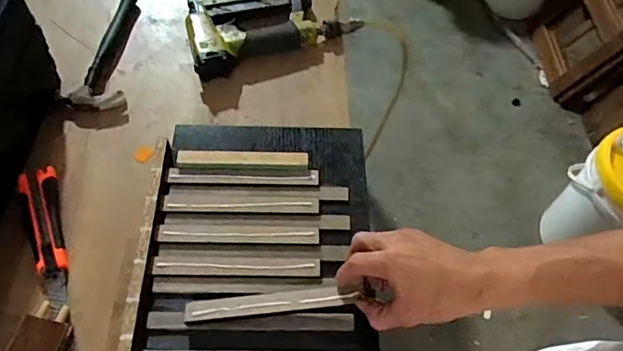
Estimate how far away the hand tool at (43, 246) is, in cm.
54.1
